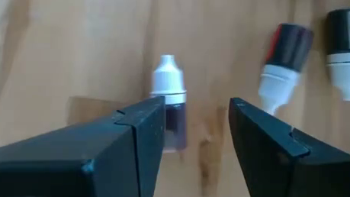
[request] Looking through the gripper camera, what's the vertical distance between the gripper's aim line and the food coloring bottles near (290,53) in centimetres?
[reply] 1.7 cm up
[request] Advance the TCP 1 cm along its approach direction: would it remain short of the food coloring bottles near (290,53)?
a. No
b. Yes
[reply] b
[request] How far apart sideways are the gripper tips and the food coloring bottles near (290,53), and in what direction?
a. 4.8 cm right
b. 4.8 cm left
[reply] a
